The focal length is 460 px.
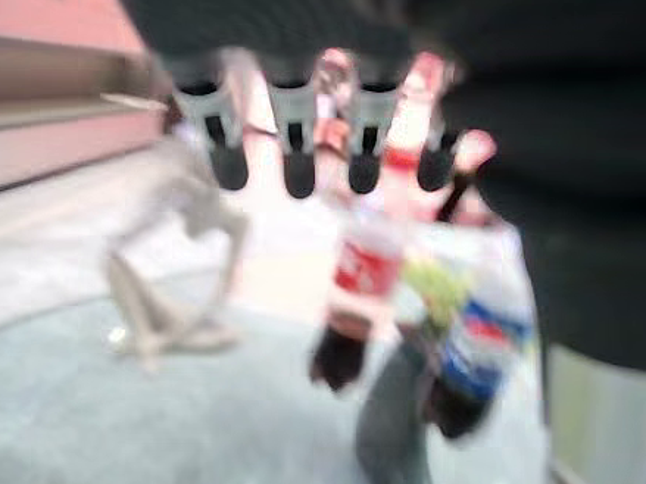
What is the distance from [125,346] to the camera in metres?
0.38

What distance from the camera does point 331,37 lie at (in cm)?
8.7

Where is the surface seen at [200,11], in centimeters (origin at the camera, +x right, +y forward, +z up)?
(-2.0, 8.2, 3.7)

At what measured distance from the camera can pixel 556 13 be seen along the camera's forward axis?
0.05 metres

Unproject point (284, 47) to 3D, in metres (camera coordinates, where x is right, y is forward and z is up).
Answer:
(-0.007, 0.090, 0.035)

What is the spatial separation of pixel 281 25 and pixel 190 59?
0.072 ft

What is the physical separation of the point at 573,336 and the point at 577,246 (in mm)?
13

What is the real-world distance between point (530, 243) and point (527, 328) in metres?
0.31

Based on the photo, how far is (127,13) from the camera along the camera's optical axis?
8.5cm

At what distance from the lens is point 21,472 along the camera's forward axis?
0.26 m

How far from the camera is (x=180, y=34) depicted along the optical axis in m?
0.09

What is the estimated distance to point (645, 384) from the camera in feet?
0.18

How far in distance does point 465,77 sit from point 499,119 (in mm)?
10

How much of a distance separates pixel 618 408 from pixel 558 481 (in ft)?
0.17

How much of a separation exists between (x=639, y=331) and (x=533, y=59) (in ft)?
0.11

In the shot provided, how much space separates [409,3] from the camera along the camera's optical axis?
0.06 meters

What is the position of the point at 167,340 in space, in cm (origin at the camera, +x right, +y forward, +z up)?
(-13.3, 38.7, -8.4)

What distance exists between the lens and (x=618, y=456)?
0.06m
